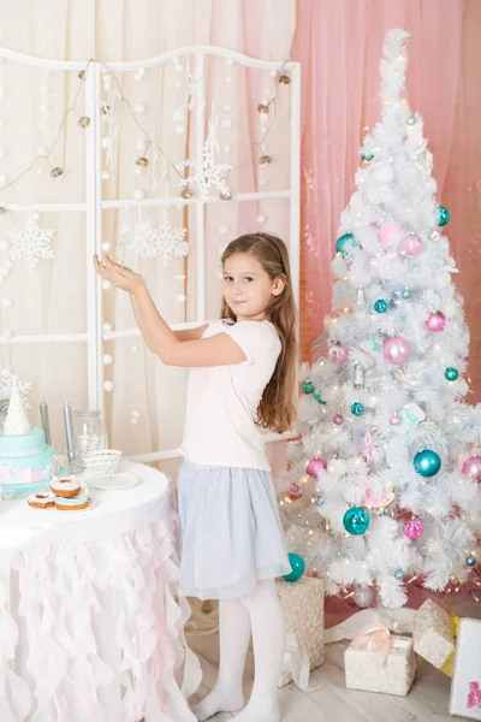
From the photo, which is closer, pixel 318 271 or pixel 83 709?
pixel 83 709

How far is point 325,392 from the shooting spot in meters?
3.19

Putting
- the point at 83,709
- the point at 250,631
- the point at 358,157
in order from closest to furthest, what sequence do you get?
the point at 83,709, the point at 250,631, the point at 358,157

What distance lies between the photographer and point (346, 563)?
313 cm

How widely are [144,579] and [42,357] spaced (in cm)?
100

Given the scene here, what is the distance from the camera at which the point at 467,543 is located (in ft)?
10.4

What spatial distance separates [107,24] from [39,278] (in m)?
0.84

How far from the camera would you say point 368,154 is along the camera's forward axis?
309 centimetres

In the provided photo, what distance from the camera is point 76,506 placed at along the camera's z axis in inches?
93.8

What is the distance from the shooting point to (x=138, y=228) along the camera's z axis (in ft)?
10.6

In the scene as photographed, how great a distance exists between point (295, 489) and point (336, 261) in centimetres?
78

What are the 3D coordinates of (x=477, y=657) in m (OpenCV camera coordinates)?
(0.67, 0.84, 2.78)

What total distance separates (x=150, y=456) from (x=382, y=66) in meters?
1.48

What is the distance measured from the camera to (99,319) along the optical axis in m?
3.15

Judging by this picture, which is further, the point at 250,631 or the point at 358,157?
the point at 358,157

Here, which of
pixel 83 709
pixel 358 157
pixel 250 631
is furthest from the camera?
pixel 358 157

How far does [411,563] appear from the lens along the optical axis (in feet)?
10.3

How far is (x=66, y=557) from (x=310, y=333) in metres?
1.74

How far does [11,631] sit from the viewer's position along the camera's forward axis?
7.40ft

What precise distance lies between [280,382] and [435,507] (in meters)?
0.73

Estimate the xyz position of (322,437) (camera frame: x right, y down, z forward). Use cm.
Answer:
(27, 25, 318)

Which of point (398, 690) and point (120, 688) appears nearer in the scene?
point (120, 688)

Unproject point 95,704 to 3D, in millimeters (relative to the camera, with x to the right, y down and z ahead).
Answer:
(-349, 828, 2363)
